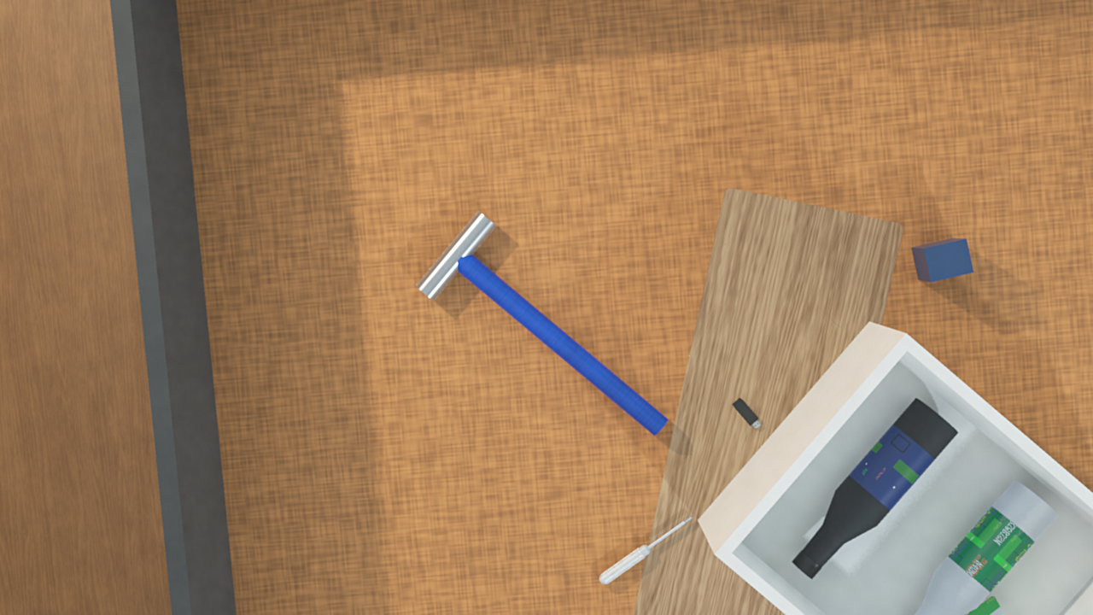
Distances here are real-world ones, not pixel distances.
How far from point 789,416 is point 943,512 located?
0.210 m

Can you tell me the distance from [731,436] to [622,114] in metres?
0.388

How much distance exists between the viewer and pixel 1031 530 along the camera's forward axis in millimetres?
1594

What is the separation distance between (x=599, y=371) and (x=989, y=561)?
0.479 m

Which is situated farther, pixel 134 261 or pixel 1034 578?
pixel 134 261

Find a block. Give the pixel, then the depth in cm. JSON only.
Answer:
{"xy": [942, 260], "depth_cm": 158.2}

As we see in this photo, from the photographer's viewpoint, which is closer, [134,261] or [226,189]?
[226,189]

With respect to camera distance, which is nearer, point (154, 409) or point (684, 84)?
point (154, 409)

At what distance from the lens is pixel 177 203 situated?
5.095 ft

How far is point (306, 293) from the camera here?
164.2cm

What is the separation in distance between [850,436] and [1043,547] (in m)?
0.258

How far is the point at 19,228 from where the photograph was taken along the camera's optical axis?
8.178 ft

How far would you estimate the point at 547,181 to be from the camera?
5.358 feet

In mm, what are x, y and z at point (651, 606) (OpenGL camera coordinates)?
(121, -345, -1662)

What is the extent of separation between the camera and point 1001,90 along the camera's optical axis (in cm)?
162.6

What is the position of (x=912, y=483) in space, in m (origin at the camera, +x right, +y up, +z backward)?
(0.407, -0.195, -1.601)

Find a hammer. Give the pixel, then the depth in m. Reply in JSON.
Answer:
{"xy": [531, 319], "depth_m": 1.617}

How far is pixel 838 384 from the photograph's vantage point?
155.6 cm

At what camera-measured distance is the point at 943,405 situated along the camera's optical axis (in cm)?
164.4
